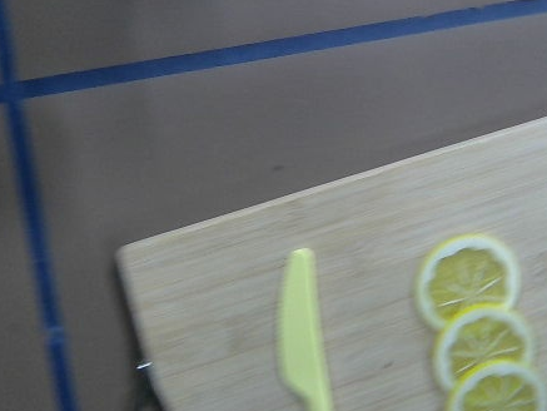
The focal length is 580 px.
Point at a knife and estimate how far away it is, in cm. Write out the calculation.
Pixel: (302, 360)
Opposite edges: (279, 370), (326, 363)
Span in pixels = √((326 - 279)² + (370 - 363)²) = 48 px
Actual span ≈ 2.6 cm
Distance from the camera = focal length × actual span / span in pixels = 580 × 2.6 / 48 = 31.4 cm
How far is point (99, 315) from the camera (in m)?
0.32
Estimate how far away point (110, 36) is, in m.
0.32
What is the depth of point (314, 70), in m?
0.33
